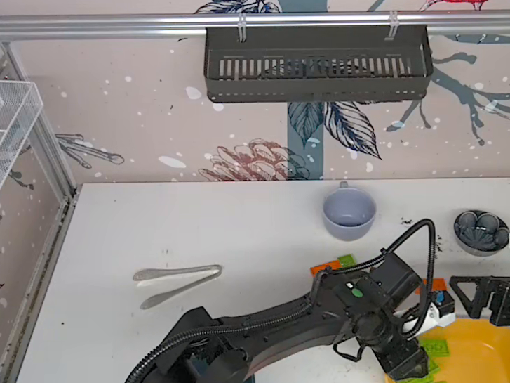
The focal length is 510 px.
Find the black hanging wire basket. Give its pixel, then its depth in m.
(254, 65), 1.103 m
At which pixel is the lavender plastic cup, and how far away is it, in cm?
(349, 212), 115.3 cm
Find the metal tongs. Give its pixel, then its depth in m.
(217, 269), 1.086 m
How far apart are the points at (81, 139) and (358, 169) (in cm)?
66.8
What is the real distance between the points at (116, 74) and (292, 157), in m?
0.44
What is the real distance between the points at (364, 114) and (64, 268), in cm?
75.0
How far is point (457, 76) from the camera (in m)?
1.08
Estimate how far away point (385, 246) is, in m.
1.14
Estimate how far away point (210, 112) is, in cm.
114.9
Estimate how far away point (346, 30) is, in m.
0.94
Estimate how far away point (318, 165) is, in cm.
127.2
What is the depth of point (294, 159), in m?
1.25
